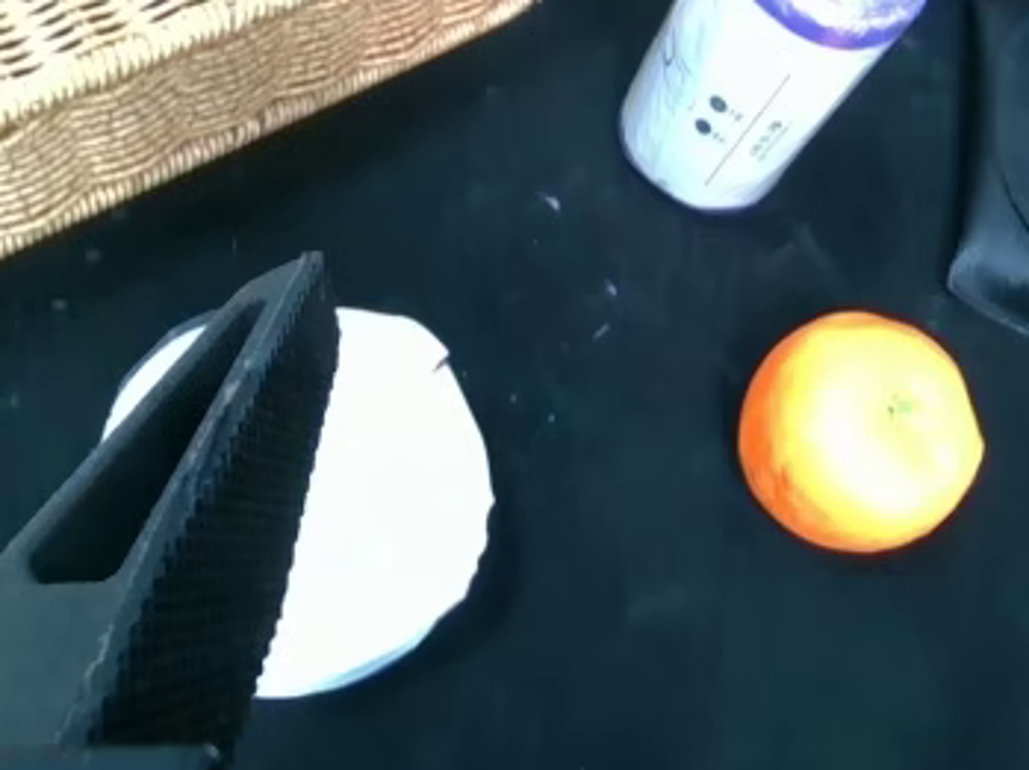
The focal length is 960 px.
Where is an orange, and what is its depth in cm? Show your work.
Pixel: (859, 435)
Opposite edges: (773, 349), (942, 518)
Size in the image = sqrt((942 - 773)**2 + (518 - 349)**2) = 239 px
Physical size ~ 7.1 cm
Depth = focal length * physical size / size in the image = 960 * 7.1 / 239 = 28.5 cm
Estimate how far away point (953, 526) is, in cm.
33.0
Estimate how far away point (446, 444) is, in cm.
26.1
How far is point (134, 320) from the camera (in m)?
0.280
